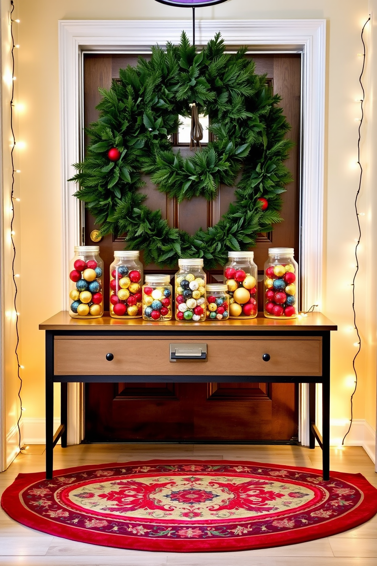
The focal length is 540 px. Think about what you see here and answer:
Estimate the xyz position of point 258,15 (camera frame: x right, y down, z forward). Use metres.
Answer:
(0.37, -1.40, 2.83)

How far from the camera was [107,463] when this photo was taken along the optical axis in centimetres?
270

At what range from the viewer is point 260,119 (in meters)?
2.82

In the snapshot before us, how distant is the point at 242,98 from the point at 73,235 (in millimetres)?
1130

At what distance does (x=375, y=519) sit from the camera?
2.17m

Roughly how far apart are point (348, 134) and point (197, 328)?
1364mm

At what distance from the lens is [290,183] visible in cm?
297

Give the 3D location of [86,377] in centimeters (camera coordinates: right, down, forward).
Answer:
(-46, 43, 245)

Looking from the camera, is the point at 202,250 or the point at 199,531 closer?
the point at 199,531

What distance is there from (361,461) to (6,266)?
2.06 m

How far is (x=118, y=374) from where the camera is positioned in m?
2.45

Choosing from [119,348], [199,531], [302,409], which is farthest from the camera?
[302,409]

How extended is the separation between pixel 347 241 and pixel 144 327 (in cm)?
124

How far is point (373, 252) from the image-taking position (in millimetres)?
2824

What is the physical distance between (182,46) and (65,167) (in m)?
0.87

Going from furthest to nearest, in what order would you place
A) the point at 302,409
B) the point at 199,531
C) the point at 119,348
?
the point at 302,409, the point at 119,348, the point at 199,531

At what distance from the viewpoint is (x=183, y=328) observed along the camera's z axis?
2.40 metres

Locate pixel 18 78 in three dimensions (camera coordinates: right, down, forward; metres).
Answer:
(-0.91, -1.09, 2.87)

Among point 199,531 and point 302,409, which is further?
point 302,409

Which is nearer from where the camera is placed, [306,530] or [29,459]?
[306,530]

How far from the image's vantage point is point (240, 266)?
2.65 metres

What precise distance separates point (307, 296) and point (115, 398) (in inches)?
47.2

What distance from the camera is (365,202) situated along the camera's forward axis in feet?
9.52
